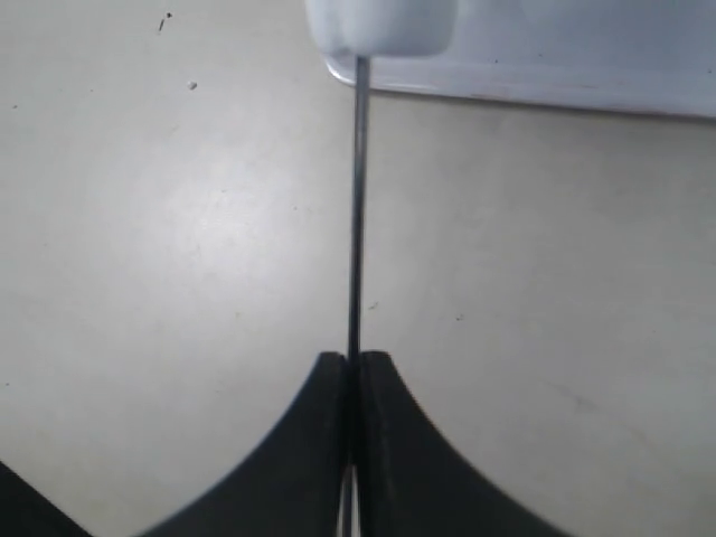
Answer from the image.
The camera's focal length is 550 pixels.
Can you tell me which is farther away, point x=44, y=473 or point x=533, y=95?
My answer is point x=44, y=473.
distance from camera to point x=575, y=145 in inches?
That's 8.7 inches.
In this image, which is closer: point x=99, y=463 or point x=459, y=246?
I'd say point x=459, y=246.
Depth reading at point x=194, y=267 in inches?
Estimated at 11.9 inches.
Kindly provide the distance between point x=533, y=95 and point x=575, y=145. Use inches.
About 1.1 inches.
Camera-to-point x=137, y=185 range in inches?
Around 13.4 inches.
Judging from the image, how far is point x=137, y=185 from point x=99, y=463 in inches?
Around 6.3 inches, point to point.
